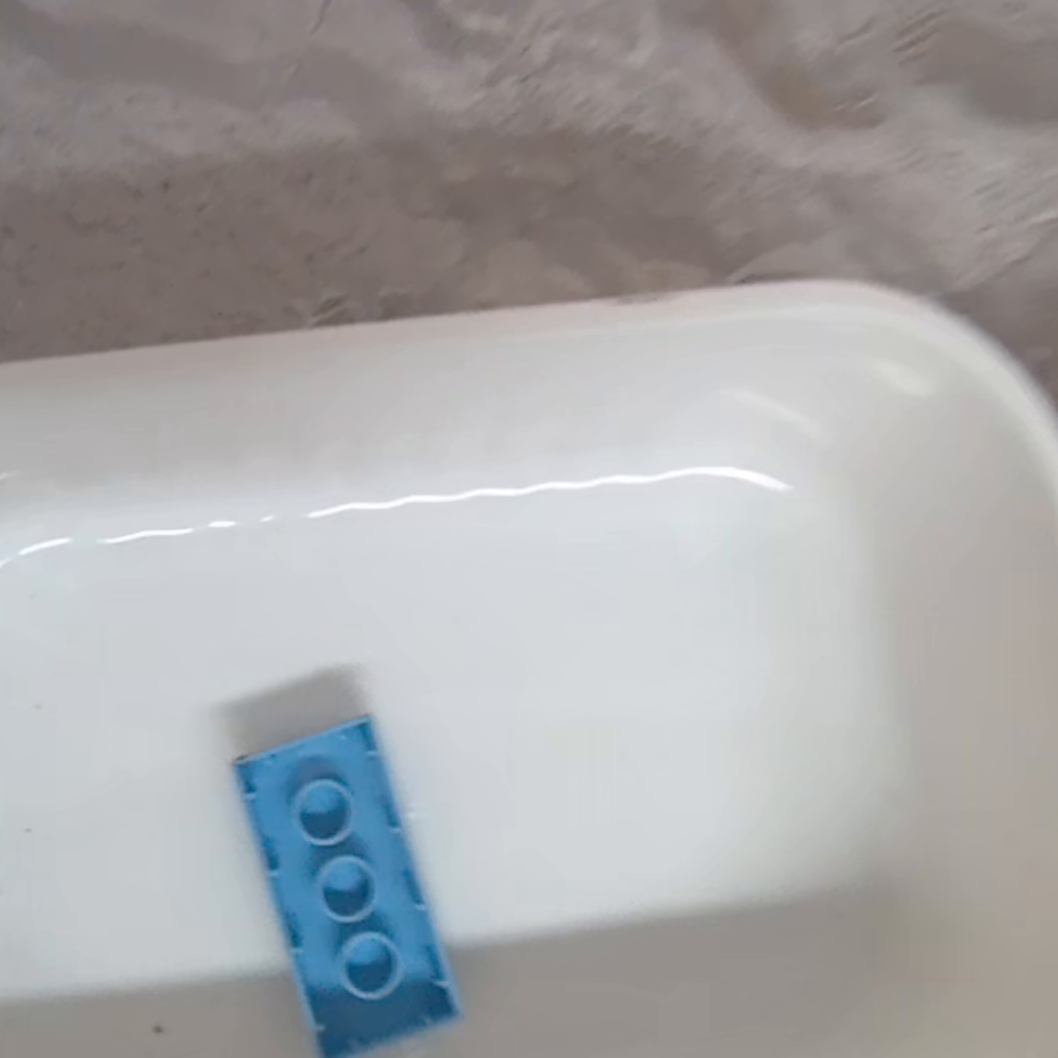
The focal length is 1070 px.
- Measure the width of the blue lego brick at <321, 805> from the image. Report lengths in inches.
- 1.2 inches
